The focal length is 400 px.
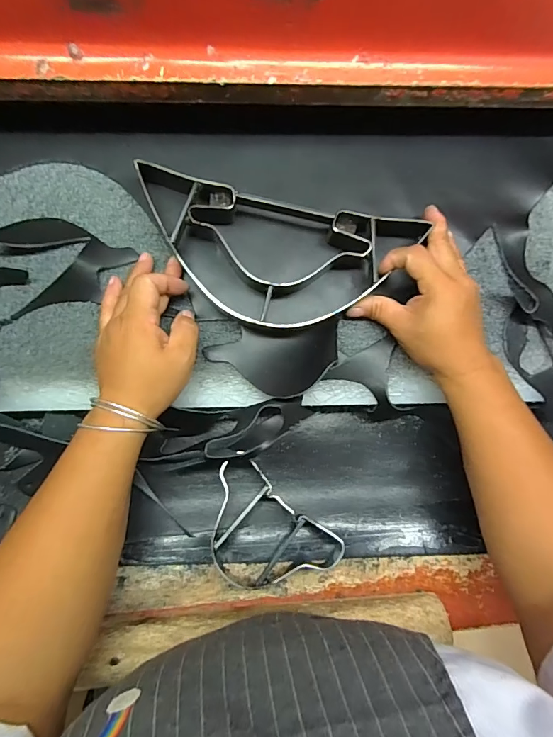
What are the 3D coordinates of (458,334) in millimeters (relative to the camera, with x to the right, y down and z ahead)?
(152, -29, 335)

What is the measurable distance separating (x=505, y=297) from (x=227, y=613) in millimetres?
406

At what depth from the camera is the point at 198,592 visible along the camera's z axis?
37.5 cm

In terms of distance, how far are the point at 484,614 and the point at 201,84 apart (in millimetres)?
548

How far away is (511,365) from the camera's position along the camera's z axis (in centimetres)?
39.7

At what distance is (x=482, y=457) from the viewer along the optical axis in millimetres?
333

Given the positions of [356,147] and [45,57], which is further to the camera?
[356,147]

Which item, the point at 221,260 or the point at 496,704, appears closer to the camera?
the point at 496,704

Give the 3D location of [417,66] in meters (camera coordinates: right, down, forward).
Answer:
(0.120, -0.256, 0.339)

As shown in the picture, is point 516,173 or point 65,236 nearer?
point 65,236

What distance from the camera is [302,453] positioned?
16.00 inches

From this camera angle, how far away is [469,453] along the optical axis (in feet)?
1.126

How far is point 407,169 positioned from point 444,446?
0.287 metres

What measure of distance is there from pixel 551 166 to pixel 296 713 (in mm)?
518

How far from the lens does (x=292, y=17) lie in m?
0.299

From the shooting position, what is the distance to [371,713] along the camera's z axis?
0.620 ft

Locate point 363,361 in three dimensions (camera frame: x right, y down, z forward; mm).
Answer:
(83, -7, 384)

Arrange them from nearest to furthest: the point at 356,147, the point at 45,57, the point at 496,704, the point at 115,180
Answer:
the point at 496,704, the point at 45,57, the point at 115,180, the point at 356,147

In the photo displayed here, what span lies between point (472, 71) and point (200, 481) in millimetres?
446

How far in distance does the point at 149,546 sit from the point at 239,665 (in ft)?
0.601

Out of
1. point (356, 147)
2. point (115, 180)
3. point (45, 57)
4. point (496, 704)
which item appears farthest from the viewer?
point (356, 147)

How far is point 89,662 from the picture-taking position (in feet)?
1.088

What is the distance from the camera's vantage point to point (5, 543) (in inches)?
11.00
